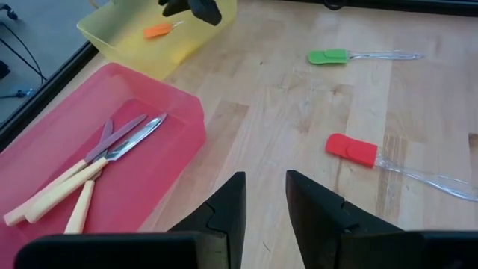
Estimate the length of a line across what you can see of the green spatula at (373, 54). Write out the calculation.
Physical span ≈ 17.3 cm
Edges: (308, 57), (419, 53)
Span in pixels = √((419 - 308)² + (57 - 53)²) = 111 px
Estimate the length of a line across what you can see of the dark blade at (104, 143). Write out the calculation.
Physical span ≈ 10.4 cm
Edges: (84, 160), (143, 114)
Span in pixels = √((143 - 84)² + (160 - 114)²) = 75 px
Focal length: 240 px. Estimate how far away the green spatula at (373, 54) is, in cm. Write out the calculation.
Distance from the camera = focal length × physical span / span in pixels = 240 × 17.3 / 111 = 37.4 cm
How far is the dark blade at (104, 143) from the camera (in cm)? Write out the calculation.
Distance from the camera = focal length × physical span / span in pixels = 240 × 10.4 / 75 = 33.3 cm
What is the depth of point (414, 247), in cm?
3.6
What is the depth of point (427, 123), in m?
0.315
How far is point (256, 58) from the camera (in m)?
0.423
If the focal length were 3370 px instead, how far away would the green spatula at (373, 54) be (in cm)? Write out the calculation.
Distance from the camera = focal length × physical span / span in pixels = 3370 × 17.3 / 111 = 525.2 cm
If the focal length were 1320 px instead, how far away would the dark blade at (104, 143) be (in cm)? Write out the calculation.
Distance from the camera = focal length × physical span / span in pixels = 1320 × 10.4 / 75 = 183.0 cm
